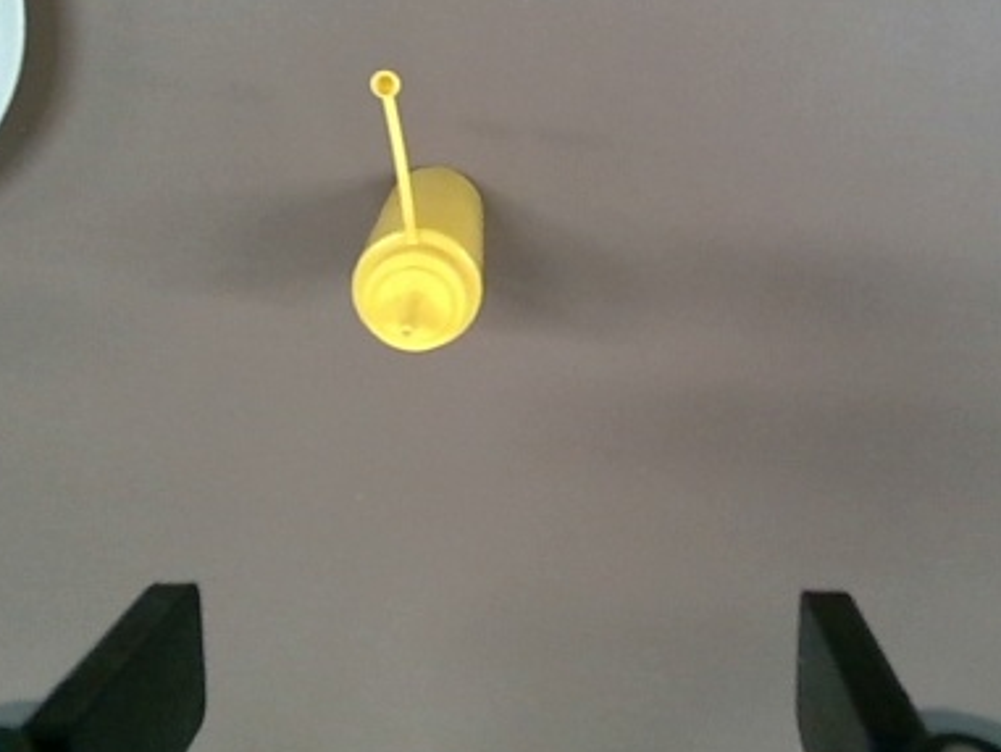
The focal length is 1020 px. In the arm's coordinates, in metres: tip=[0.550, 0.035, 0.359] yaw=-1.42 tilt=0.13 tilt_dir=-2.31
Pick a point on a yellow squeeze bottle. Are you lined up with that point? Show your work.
Yellow squeeze bottle: at (421, 264)
Where the gripper would land: (490, 211)
Offset right in the picture ≈ -0.026 m
Offset up in the picture ≈ 0.009 m (measured in the arm's xy plane; from this camera angle, the point appears below the landing spot)
Picture right, in the arm's axes = (cos(yaw), sin(yaw)) = (cos(-1.42), sin(-1.42)) = (0.150, -0.989)
Picture up, in the arm's axes = (-sin(yaw), cos(yaw)) = (0.989, 0.150)
Move = offset right × picture right + offset up × picture up = -0.026 × (0.150, -0.989) + 0.009 × (0.989, 0.150) = (0.005, 0.027) m
New position = tip + move = (0.550, 0.035) + (0.005, 0.027) = (0.555, 0.062) m
Distance to move = √(0.005² + 0.027²) = 0.027 m
Lined up (within 0.02 m)? 0.027 ≥ 0.02, so no
